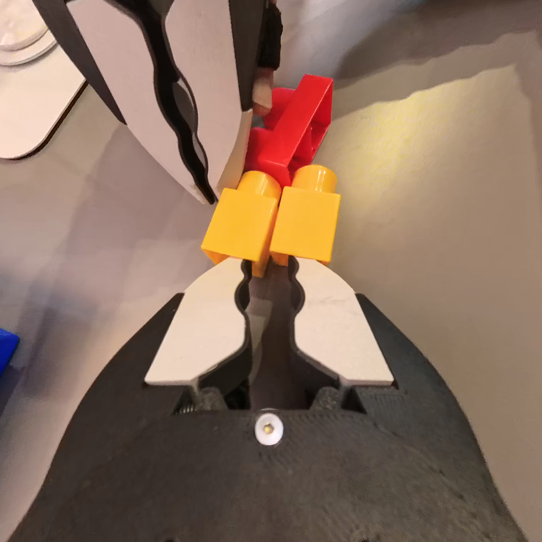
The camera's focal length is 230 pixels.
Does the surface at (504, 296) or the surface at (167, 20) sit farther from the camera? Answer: Probably the surface at (504, 296).
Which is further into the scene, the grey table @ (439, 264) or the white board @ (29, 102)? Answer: The white board is the farther one.
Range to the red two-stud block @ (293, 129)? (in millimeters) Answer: Somewhere near 130 millimetres.
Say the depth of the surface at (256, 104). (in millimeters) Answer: About 111 millimetres.
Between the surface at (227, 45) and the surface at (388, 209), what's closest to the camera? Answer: The surface at (227, 45) is the nearer one.
